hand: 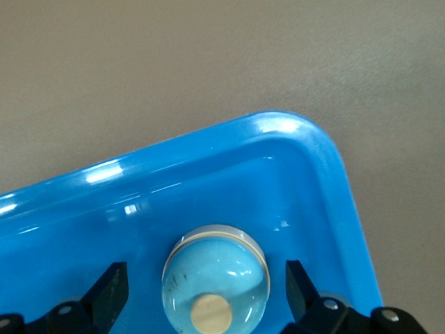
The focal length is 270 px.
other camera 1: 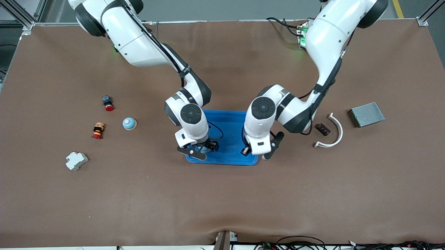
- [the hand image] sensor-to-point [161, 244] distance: 17 cm
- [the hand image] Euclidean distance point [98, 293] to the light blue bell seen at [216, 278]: 5 cm
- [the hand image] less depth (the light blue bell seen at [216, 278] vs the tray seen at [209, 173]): The light blue bell
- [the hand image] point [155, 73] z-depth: 17 cm
